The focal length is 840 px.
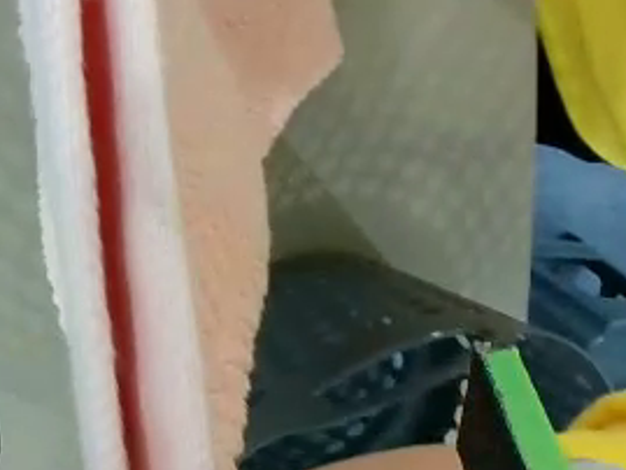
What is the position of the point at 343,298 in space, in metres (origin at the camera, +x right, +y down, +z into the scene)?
(0.016, 0.034, 0.445)

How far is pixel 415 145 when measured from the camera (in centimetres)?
56.5

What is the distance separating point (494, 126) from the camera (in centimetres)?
58.1

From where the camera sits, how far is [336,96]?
0.54 metres

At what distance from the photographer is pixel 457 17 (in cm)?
55.0

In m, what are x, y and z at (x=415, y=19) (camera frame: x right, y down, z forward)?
(0.069, -0.140, 0.541)

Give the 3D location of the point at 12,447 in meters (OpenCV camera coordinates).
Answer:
(-0.197, 0.147, 0.532)

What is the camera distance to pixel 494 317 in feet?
1.26

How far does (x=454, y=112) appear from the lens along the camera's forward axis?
1.864 feet

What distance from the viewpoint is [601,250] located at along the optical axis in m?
1.77

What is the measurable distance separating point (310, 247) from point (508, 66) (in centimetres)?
18.7

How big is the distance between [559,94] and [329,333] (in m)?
0.36

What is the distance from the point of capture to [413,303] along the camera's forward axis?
40.2 centimetres

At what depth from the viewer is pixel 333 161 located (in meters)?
0.55
